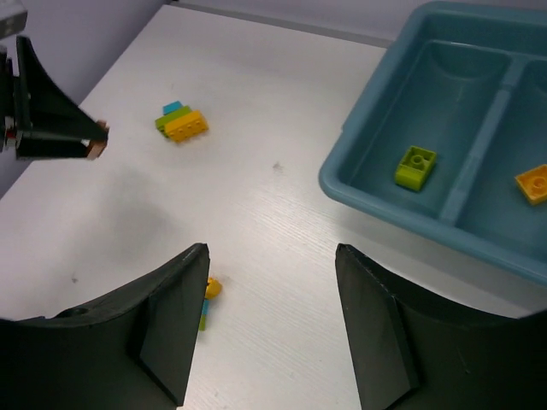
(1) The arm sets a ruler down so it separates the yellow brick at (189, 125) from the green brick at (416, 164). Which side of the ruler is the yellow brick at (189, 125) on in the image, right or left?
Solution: Left.
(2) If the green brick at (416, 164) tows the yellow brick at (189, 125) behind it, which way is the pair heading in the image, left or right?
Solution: Right.
